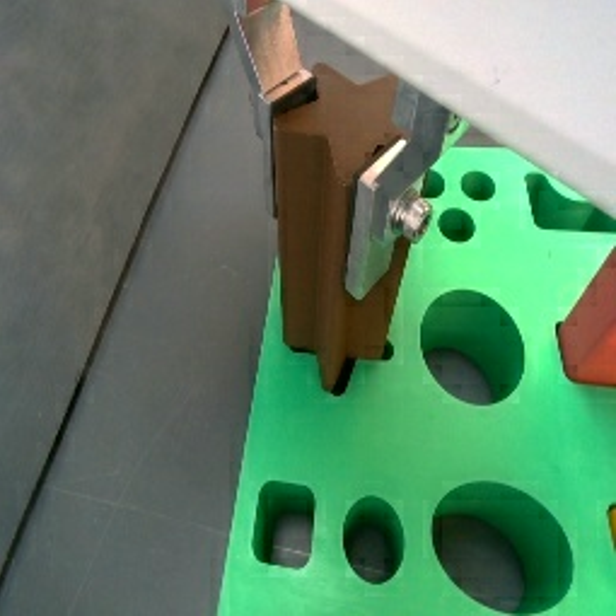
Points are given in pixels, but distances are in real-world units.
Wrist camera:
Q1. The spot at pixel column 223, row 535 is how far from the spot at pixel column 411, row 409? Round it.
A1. It comes to 12 cm.

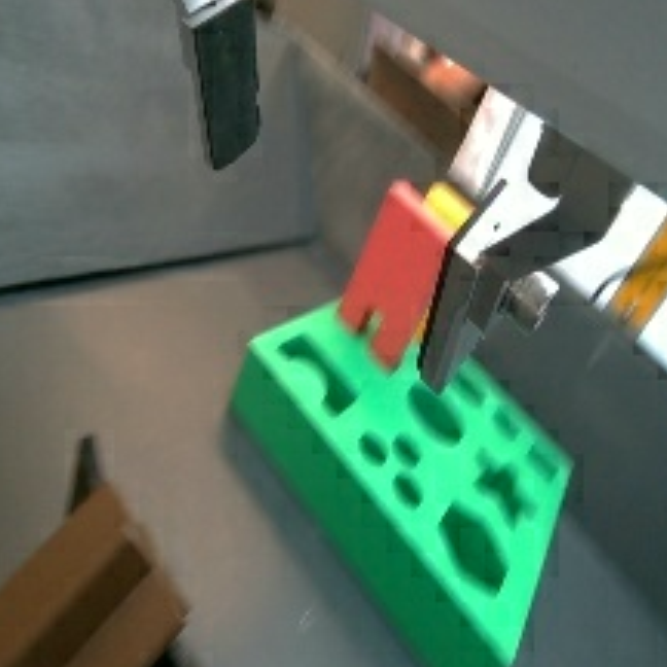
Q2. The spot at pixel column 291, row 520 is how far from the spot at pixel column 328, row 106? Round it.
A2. It comes to 43 cm.

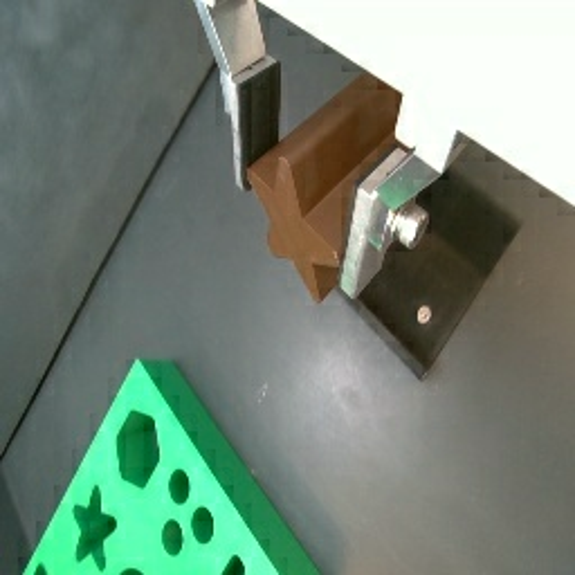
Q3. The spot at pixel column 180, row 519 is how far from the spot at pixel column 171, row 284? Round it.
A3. It comes to 18 cm.

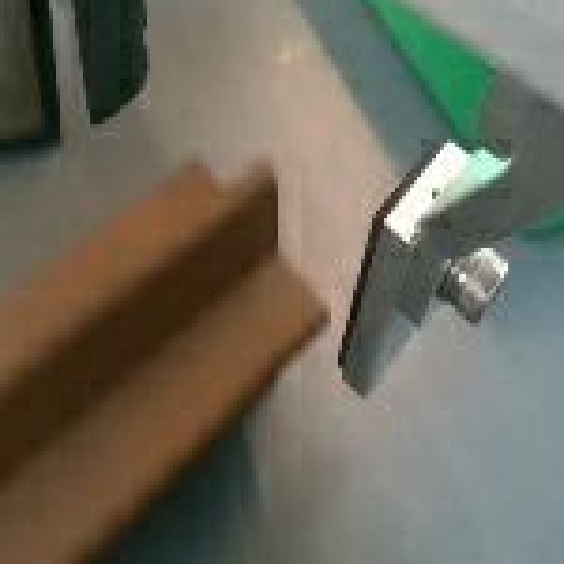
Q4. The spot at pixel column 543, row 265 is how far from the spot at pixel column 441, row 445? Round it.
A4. It comes to 8 cm.

